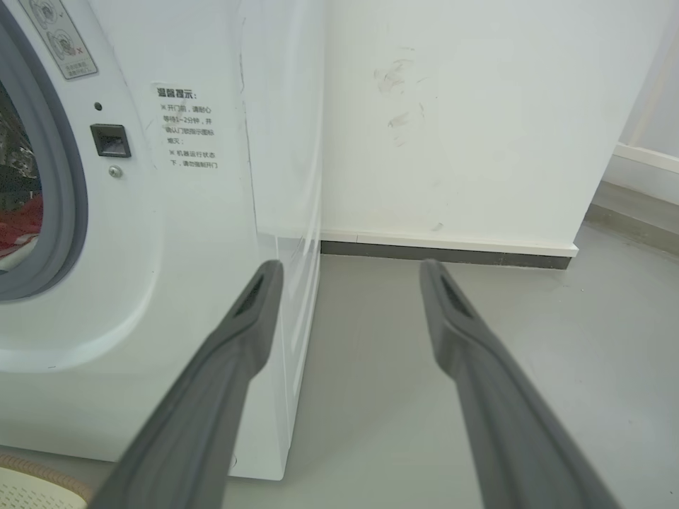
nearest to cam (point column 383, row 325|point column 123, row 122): point column 123, row 122
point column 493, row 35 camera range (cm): 68.2
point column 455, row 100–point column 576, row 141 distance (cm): 30.0
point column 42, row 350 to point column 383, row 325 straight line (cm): 57.7
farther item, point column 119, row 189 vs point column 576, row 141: point column 576, row 141
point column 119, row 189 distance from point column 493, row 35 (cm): 74.4
